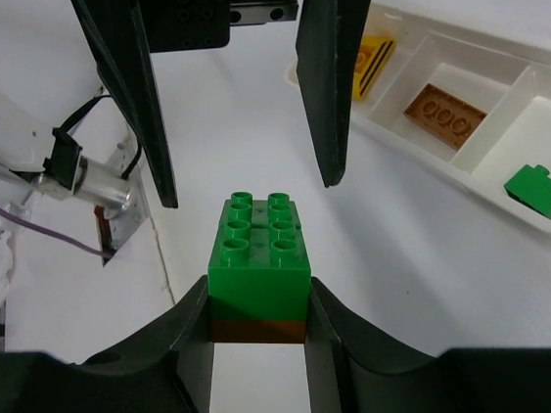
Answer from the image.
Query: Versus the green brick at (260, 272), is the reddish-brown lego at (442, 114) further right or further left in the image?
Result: right
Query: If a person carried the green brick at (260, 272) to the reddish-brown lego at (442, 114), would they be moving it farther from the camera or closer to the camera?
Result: farther
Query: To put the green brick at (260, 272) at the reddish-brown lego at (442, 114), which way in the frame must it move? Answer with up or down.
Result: up
